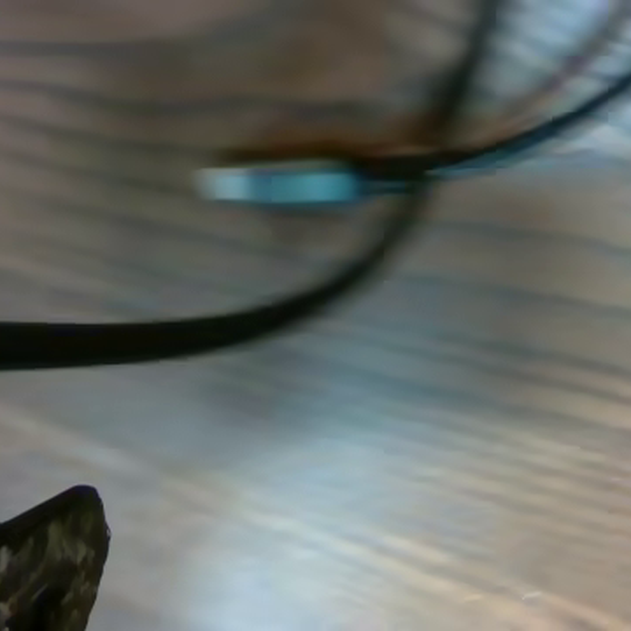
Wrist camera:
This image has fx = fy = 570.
Prompt: Say how the jaws should travel, in their own frame, to arrive at the pale plug.
Response: left by 0.7 in, then up by 1.8 in, then forward by 1.8 in

